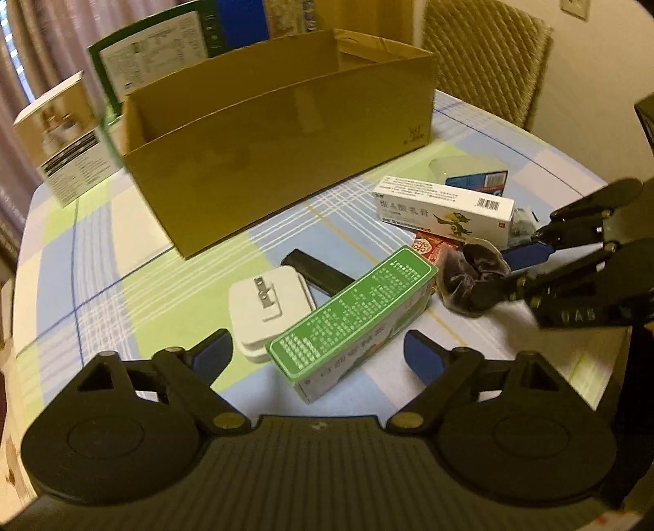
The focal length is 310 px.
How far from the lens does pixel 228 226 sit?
293 mm

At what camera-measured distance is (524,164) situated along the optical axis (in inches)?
13.35

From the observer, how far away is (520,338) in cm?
20.3

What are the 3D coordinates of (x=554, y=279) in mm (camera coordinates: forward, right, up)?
(132, 131, -11)

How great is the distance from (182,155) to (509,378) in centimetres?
24.7

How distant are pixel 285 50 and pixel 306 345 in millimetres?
424

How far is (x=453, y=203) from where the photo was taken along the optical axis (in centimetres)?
22.7

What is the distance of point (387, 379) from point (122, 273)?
290 millimetres

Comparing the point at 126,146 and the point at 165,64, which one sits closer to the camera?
the point at 126,146

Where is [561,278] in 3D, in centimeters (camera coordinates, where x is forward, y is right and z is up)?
(12.9, 13.3, -1.1)

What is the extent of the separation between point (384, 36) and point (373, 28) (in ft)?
0.225

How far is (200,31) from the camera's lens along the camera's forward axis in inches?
13.28

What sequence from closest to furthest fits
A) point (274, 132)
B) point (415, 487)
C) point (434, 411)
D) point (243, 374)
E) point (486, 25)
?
point (415, 487) < point (434, 411) < point (243, 374) < point (274, 132) < point (486, 25)

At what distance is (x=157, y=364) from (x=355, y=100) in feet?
0.903

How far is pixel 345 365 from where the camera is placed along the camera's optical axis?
0.608 feet

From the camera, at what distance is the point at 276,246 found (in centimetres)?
29.1

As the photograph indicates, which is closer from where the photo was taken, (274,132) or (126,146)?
(126,146)

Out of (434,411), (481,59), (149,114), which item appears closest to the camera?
(434,411)

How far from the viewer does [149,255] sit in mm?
301

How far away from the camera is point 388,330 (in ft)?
0.641

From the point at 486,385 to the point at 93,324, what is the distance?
1.103ft

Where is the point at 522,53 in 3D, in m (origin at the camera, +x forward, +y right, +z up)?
(0.557, 0.566, 0.571)

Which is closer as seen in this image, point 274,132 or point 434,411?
point 434,411
